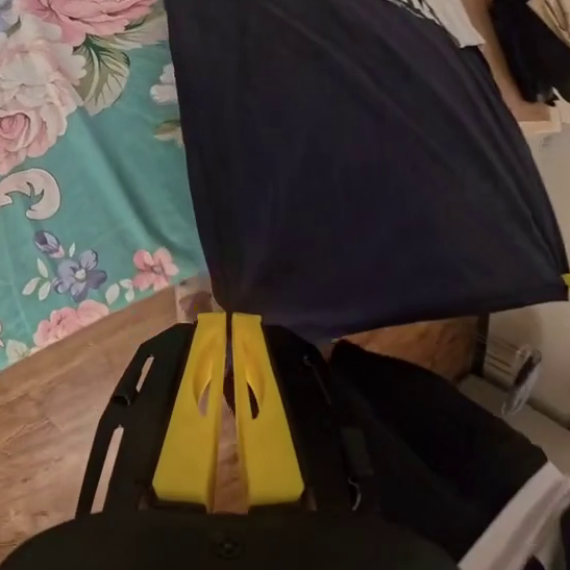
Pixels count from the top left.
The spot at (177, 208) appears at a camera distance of 21.6 centimetres.
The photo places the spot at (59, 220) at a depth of 17.3 centimetres.
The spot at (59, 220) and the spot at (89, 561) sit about 21.8 centimetres from each other.
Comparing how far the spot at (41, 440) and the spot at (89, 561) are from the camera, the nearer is the spot at (89, 561).
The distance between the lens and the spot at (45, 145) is 15.6 centimetres.
